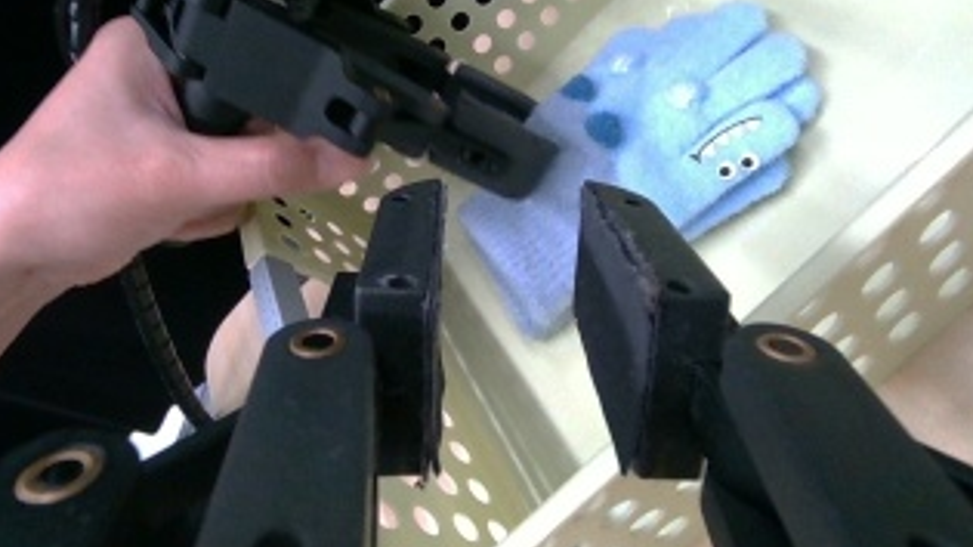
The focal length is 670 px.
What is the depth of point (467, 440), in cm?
23.2
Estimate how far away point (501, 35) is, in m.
0.301
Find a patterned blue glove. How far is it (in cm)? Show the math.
Location: (674, 122)
Edges: (478, 250), (802, 46)
Apparent size = sqrt((802 - 478)^2 + (250 - 46)^2) = 383 px
Actual size ≈ 13.2 cm
Distance from the camera = focal length * actual size / apparent size = 670 * 13.2 / 383 = 23.1 cm
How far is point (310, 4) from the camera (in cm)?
21.2
